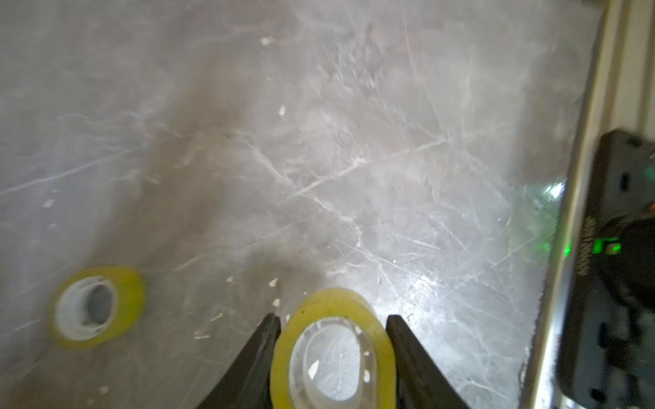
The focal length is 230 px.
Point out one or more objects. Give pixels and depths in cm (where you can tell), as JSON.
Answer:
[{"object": "grey counter", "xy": [319, 160], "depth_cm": 18.7}, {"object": "yellow-green tape roll", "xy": [329, 301]}]

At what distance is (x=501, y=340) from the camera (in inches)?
6.45

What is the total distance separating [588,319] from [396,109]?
7.73 inches

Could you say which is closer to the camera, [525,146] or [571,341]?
[571,341]

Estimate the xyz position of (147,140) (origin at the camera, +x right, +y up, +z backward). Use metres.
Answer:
(-0.148, 0.044, -0.186)

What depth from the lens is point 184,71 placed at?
0.653 ft

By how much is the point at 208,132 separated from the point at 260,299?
0.432 ft

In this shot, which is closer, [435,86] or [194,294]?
[194,294]

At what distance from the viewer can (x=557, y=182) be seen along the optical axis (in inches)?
7.48

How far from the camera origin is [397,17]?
0.22 m

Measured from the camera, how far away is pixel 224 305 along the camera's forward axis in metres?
0.16

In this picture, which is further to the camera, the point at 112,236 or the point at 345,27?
the point at 345,27

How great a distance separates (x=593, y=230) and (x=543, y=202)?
35 millimetres

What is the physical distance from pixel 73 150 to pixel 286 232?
0.596ft

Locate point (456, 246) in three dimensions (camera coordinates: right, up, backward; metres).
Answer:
(0.098, -0.035, -0.176)

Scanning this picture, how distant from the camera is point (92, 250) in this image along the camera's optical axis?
0.548ft

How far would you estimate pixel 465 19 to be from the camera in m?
0.22

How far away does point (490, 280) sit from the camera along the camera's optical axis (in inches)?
6.76
